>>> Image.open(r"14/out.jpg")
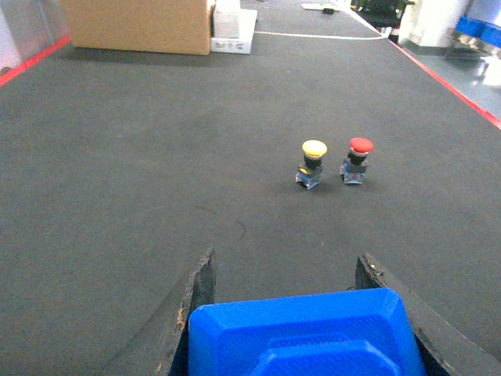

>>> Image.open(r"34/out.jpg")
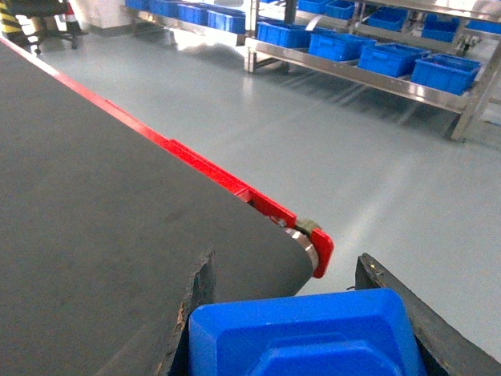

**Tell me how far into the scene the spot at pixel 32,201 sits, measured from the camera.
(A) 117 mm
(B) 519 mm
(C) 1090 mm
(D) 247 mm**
(B) 519 mm

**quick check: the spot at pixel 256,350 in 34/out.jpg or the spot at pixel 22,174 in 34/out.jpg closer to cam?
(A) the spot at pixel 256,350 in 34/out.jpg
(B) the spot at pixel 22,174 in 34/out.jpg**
(A) the spot at pixel 256,350 in 34/out.jpg

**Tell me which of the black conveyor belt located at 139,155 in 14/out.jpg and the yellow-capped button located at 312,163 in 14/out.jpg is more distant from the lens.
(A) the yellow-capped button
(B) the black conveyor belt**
(B) the black conveyor belt

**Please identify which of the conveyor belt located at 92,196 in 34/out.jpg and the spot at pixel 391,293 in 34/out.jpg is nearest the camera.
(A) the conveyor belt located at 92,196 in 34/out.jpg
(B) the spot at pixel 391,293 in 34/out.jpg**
(B) the spot at pixel 391,293 in 34/out.jpg

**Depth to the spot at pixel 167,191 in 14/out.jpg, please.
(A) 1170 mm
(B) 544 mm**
(B) 544 mm

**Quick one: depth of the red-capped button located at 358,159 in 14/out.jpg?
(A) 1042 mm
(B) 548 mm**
(B) 548 mm

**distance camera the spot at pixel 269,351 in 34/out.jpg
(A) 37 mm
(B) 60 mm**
(B) 60 mm

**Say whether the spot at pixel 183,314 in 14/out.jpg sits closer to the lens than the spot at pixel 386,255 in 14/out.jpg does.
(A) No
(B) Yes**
(B) Yes

